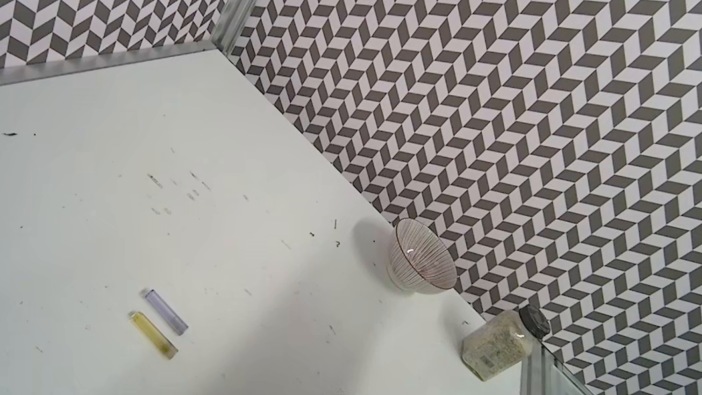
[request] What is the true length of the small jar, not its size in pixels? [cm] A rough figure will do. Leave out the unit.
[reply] 12
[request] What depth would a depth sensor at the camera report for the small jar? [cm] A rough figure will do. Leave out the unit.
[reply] 60
